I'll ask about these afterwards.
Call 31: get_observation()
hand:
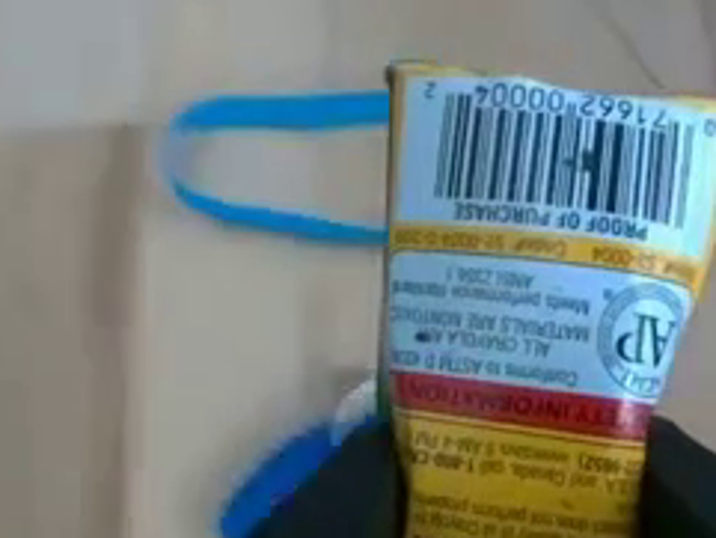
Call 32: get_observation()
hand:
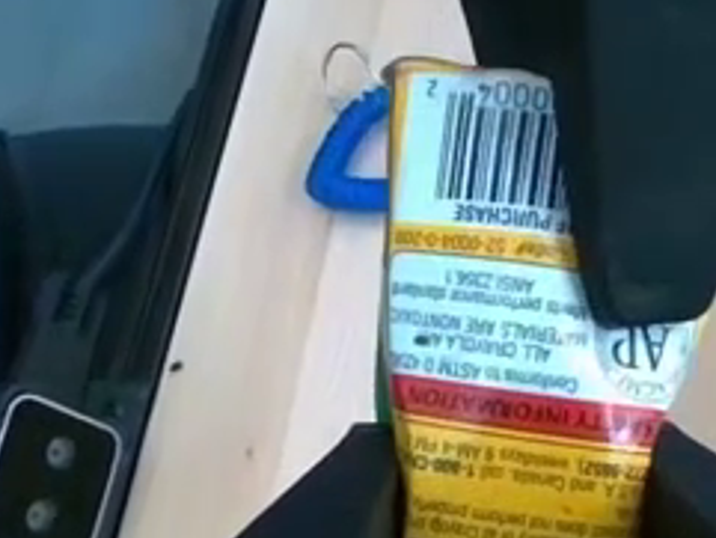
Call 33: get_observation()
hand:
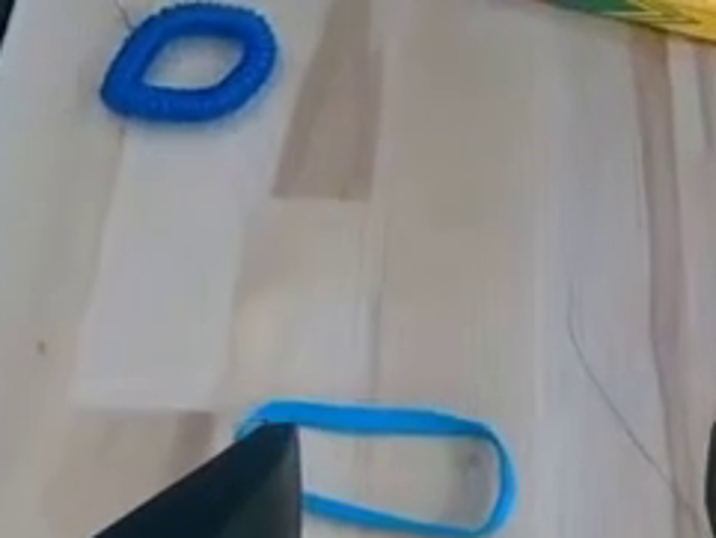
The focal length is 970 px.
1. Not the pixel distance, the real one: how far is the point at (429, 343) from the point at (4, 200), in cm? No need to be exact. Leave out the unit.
14
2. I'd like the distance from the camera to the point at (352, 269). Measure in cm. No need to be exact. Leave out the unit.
29
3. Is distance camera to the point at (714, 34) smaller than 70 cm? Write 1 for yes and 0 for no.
1
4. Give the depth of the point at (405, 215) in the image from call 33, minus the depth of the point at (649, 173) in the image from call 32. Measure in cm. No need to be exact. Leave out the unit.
21
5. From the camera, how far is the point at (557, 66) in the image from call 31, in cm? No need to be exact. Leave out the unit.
20
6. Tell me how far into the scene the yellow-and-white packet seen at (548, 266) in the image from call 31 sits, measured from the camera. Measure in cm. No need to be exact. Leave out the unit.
9
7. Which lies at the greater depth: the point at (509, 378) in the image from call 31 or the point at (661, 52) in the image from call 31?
point at (661, 52) in the image from call 31
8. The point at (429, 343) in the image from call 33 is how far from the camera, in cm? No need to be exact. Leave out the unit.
28
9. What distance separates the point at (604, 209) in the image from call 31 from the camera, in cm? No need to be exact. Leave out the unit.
9
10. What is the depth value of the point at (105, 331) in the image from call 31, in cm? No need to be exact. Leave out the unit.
22
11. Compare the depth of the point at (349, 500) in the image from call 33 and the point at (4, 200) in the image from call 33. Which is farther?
point at (4, 200) in the image from call 33
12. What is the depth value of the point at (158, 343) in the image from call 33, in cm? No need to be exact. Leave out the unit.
29
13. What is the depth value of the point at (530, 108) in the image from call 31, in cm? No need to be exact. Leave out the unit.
9
